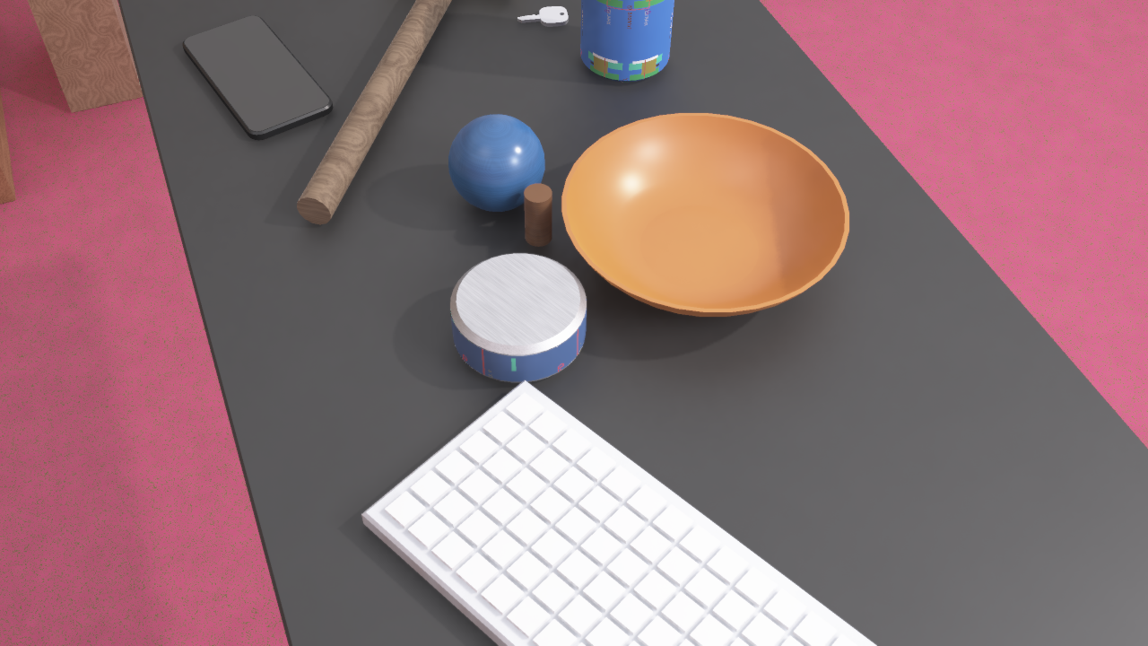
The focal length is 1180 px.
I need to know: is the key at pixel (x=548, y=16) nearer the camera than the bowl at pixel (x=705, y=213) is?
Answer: no
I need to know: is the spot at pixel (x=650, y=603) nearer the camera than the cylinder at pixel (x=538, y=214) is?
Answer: yes
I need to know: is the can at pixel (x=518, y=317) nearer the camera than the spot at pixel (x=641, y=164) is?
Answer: yes
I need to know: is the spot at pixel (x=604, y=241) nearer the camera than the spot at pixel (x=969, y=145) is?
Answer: yes
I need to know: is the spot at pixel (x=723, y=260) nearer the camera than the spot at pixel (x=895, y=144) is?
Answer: yes
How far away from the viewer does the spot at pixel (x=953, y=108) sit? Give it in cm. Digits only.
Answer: 230.1
